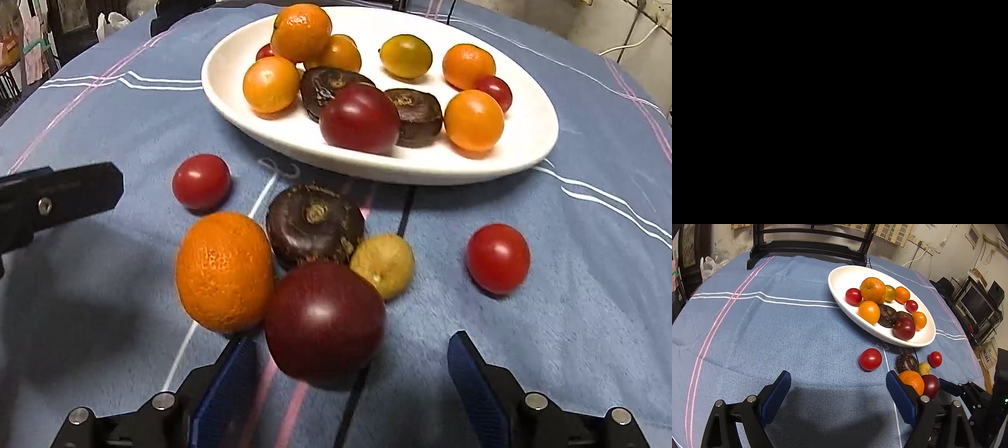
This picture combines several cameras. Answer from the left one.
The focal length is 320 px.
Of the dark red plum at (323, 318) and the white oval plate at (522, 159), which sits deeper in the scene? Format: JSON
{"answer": "white oval plate"}
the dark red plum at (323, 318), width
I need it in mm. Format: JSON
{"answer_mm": 38}
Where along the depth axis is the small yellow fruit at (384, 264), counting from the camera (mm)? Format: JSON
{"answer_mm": 121}
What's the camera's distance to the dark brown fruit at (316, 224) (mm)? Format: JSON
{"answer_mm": 132}
